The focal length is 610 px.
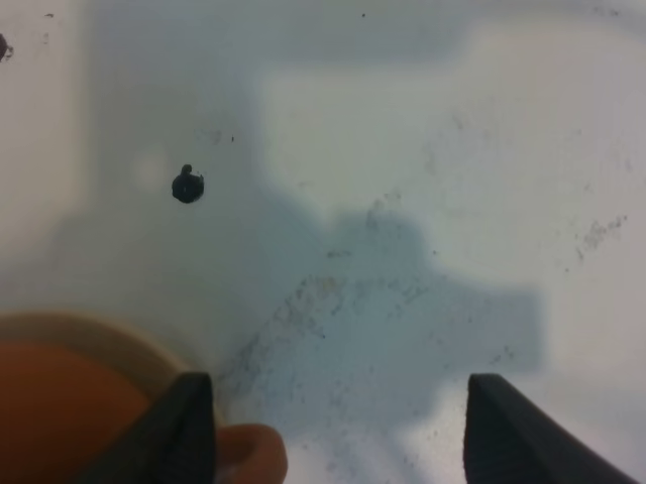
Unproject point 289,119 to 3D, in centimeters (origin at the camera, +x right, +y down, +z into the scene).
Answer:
(-0.9, -3.6, 18.8)

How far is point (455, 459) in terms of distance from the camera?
17.4cm

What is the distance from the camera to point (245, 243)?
0.609 feet

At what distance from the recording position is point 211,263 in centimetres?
18.6

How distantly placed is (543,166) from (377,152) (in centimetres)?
4.8

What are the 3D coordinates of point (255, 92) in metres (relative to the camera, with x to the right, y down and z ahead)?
(-0.020, -0.045, 0.190)

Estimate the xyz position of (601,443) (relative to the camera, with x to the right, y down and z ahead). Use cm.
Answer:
(7.8, 5.7, 17.2)

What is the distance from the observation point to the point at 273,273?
0.604ft

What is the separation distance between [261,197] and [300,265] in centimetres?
2.4

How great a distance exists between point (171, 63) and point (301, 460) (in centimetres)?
12.6

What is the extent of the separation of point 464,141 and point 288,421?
9.7 centimetres

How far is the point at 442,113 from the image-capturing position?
0.605ft

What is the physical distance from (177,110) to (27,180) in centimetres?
5.1

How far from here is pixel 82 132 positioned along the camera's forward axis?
0.193 metres

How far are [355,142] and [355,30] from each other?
0.114 ft

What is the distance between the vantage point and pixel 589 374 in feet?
0.570

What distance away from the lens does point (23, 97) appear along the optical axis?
194 millimetres

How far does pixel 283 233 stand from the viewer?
0.607 feet
